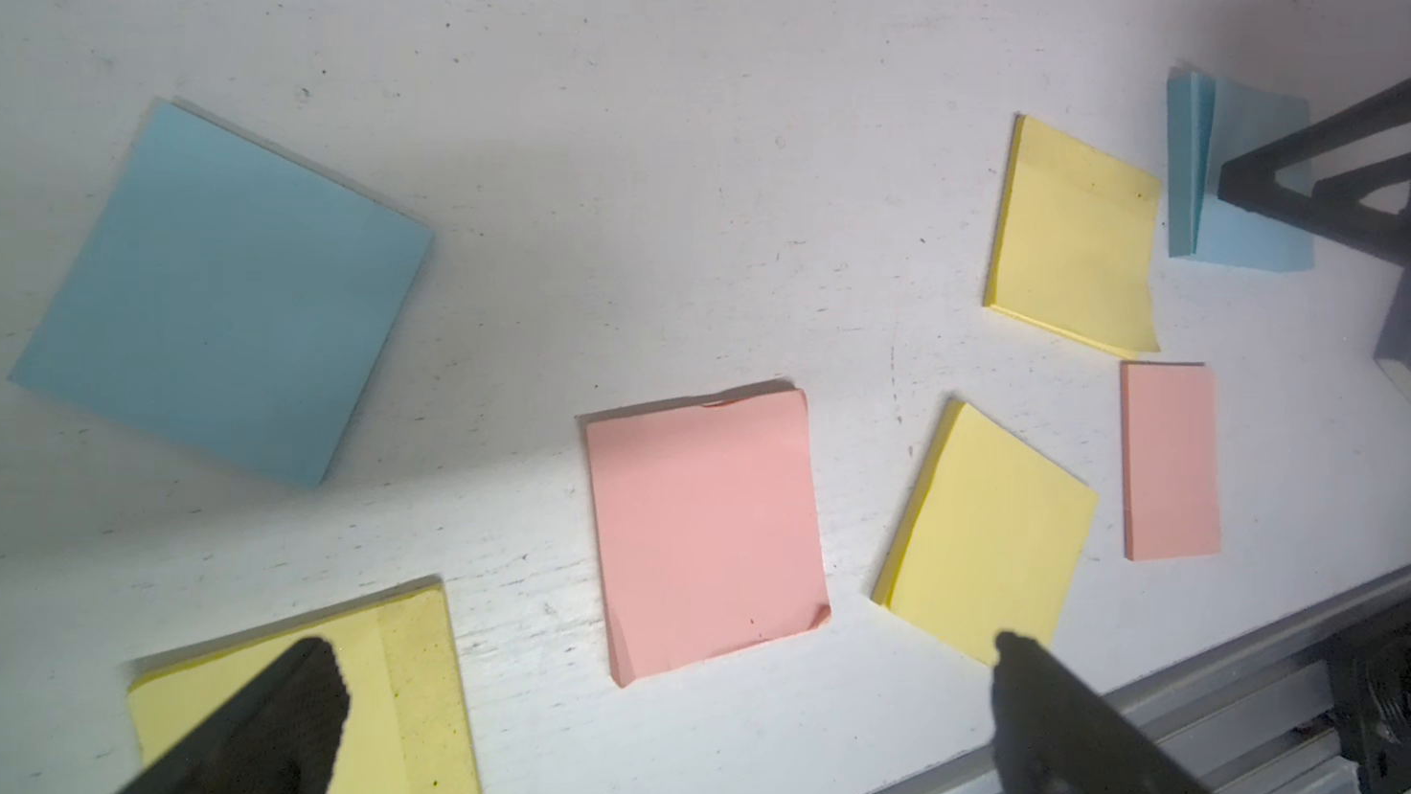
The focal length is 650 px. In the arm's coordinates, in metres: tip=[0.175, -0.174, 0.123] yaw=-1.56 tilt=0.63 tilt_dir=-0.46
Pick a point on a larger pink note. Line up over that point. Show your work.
Larger pink note: pixel (707, 532)
Spot straight below the gripper: (567, 507)
Offset right in the picture ≈ 0.044 m
Offset up in the picture ≈ -0.008 m
Picture right, in the arm's axes = (cos(yaw), sin(yaw)) = (cos(-1.56), sin(-1.56)) = (0.011, -1.000)
Picture up, in the arm's axes = (-sin(yaw), cos(yaw)) = (1.000, 0.011)
Move = offset right × picture right + offset up × picture up = 0.044 × (0.011, -1.000) + (-0.008) × (1.000, 0.011) = (-0.008, -0.044) m
Target = tip + move = (0.175, -0.174) + (-0.008, -0.044) = (0.167, -0.218) m
Length of the move = √((-0.008)² + (-0.044)²) = 0.045 m
Lined up to begin with (within 0.02 m)? 0.045 ≥ 0.02, so no
